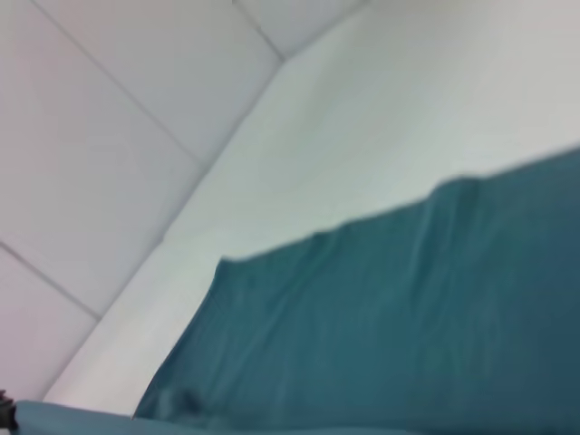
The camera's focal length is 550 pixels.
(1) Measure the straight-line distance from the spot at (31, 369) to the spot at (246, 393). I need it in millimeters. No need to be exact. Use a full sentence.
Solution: The spot at (31, 369) and the spot at (246, 393) sit about 609 millimeters from each other.
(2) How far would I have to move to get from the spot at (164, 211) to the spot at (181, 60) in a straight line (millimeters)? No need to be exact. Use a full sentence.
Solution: The vector from the spot at (164, 211) to the spot at (181, 60) has a length of 337 millimeters.
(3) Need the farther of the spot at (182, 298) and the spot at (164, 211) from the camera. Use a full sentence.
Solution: Of the spot at (182, 298) and the spot at (164, 211), the more remote from the camera is the spot at (164, 211).
